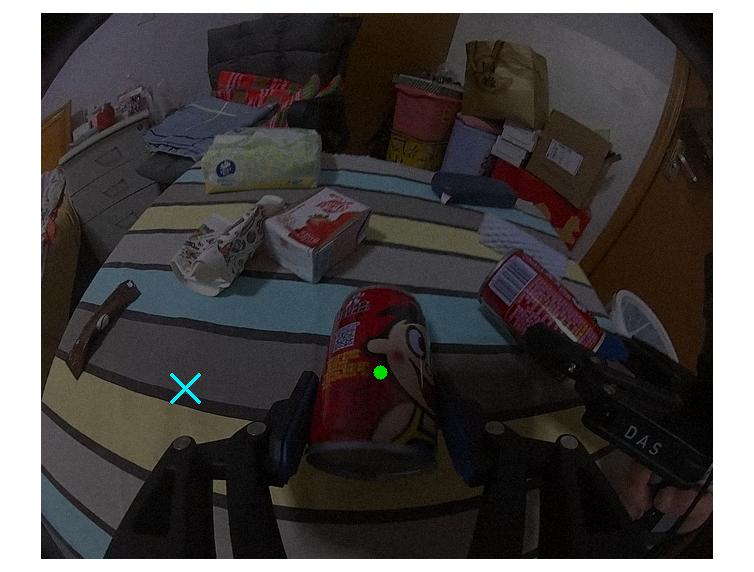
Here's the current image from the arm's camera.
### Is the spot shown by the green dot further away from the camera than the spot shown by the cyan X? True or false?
false

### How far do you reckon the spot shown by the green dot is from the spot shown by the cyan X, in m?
approximately 0.12 m

